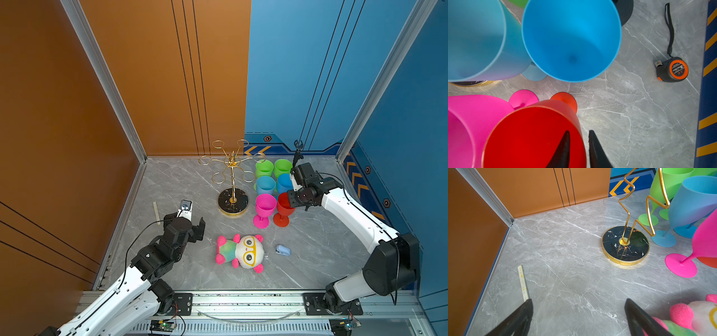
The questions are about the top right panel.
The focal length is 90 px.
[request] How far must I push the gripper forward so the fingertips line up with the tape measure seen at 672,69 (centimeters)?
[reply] Around 14.8 centimeters to go.
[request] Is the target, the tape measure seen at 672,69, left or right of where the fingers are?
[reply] Confirmed: right.
